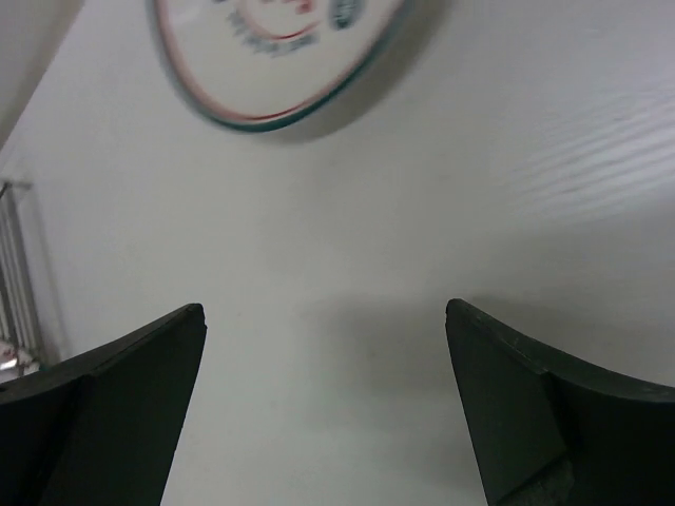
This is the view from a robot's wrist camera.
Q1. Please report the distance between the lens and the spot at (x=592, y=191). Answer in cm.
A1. Roughly 14.0 cm from the viewpoint.

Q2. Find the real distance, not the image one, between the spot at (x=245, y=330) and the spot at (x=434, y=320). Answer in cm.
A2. About 13.3 cm.

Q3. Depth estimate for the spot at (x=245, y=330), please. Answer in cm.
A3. Maybe 26.7 cm.

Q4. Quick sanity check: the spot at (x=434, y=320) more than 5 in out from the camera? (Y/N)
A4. Y.

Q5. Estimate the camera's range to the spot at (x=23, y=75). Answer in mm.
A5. That's 430 mm.

